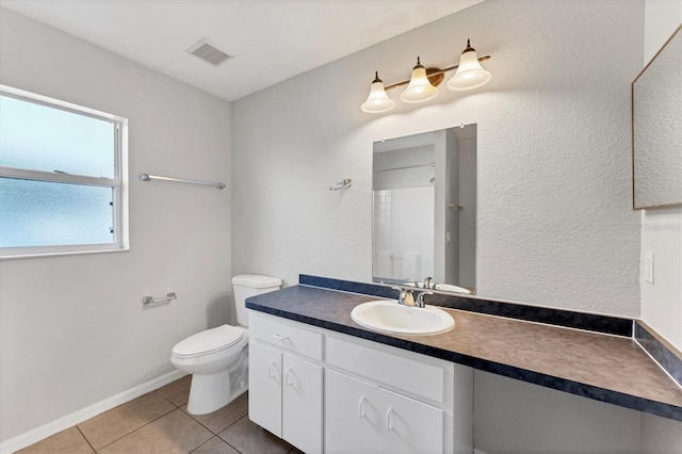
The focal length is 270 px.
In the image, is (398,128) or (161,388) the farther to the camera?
(161,388)

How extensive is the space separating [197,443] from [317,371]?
0.92 metres

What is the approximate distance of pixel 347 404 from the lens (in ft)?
4.10

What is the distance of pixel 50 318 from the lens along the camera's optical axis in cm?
165

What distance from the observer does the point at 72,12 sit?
152cm

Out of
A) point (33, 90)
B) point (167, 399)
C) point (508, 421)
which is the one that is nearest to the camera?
point (508, 421)

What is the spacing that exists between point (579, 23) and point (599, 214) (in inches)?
33.1

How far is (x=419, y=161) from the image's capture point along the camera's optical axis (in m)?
1.62

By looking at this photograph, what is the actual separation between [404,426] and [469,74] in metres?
1.61

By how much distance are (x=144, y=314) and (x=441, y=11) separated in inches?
111

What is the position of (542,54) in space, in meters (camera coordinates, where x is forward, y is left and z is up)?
(1.27, -0.94, 0.80)

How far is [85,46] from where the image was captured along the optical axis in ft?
5.82

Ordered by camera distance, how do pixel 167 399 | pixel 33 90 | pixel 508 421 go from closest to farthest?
1. pixel 508 421
2. pixel 33 90
3. pixel 167 399

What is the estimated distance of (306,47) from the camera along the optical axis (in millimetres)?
1805

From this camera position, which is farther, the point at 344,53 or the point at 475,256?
the point at 344,53

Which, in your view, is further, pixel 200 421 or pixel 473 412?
pixel 200 421

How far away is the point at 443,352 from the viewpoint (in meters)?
1.00

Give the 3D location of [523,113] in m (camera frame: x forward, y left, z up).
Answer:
(1.31, -0.88, 0.55)

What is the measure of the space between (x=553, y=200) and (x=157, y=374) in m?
2.90

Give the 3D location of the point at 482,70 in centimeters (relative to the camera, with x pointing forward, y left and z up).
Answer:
(130, -68, 75)

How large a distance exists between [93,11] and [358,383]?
2415 mm

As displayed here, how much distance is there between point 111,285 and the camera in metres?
1.90

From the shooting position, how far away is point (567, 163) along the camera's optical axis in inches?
48.2
